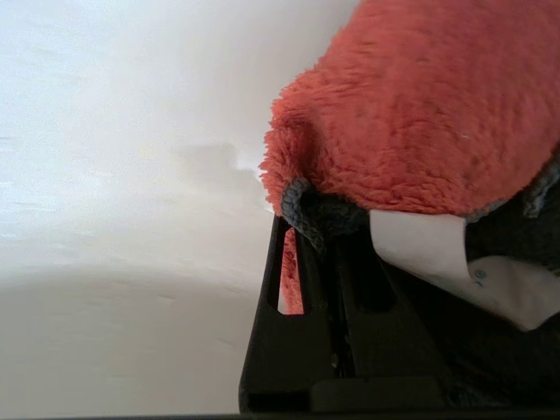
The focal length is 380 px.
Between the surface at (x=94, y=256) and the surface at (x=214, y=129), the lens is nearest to the surface at (x=214, y=129).
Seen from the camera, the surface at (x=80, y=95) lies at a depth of 153 millimeters.
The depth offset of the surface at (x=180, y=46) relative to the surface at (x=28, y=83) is -28 millimeters.
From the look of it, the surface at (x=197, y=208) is 165 millimeters from the camera.
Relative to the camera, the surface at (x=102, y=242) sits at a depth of 187 millimeters.
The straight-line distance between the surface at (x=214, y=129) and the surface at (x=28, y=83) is 84 millimeters.
